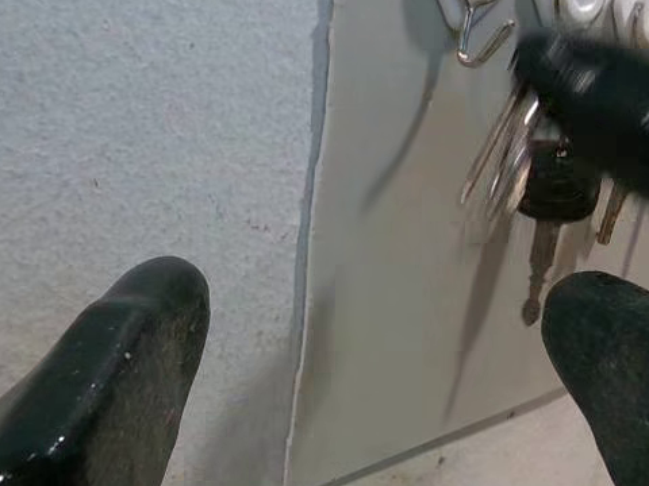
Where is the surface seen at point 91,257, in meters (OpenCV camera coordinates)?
(-0.061, 0.004, 0.146)

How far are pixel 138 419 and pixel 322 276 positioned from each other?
12.2 centimetres

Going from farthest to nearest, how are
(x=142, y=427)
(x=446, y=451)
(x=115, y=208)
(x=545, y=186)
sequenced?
(x=446, y=451), (x=545, y=186), (x=115, y=208), (x=142, y=427)

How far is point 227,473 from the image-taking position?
19.0cm

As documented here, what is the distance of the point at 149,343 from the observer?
0.07 m

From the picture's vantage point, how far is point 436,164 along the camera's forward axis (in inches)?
7.92

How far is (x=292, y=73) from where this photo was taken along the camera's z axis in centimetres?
16.2

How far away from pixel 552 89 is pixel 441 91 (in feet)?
0.18

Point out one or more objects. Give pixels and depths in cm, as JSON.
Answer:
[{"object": "black-headed key", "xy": [557, 188], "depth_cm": 21.9}]

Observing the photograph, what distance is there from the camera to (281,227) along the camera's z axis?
17.5 centimetres

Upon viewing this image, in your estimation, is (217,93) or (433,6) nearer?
(217,93)

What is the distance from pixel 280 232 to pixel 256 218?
0.033 ft

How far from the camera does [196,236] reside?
0.527 ft

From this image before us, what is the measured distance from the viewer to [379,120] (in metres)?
0.18

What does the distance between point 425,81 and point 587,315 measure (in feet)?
0.40

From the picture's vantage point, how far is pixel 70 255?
0.14 metres

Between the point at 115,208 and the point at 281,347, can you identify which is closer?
the point at 115,208

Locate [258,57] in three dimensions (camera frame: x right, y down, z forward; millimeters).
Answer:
(-18, -52, 156)
